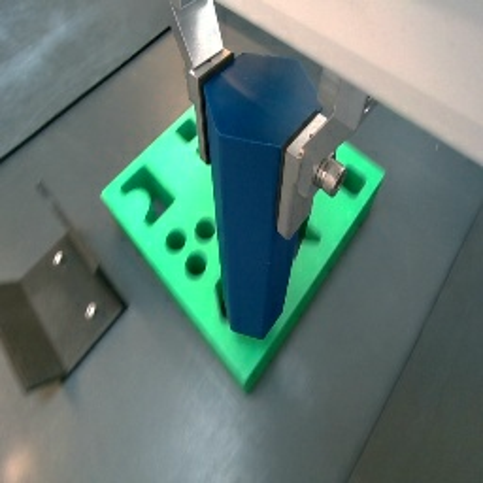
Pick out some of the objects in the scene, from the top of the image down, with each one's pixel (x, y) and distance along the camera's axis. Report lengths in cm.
green block with holes: [163, 200]; 36.6 cm
black metal bracket: [57, 312]; 32.8 cm

